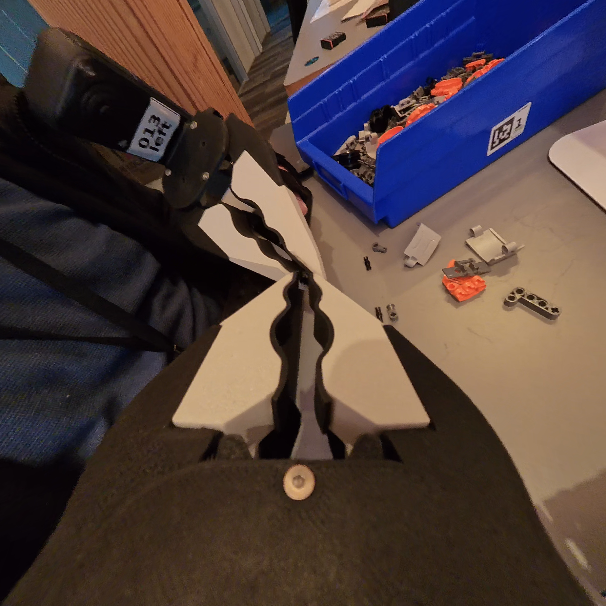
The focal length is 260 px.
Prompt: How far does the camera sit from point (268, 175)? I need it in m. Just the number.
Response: 0.167

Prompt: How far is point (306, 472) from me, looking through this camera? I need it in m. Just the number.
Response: 0.052

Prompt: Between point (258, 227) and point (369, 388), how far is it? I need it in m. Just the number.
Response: 0.169

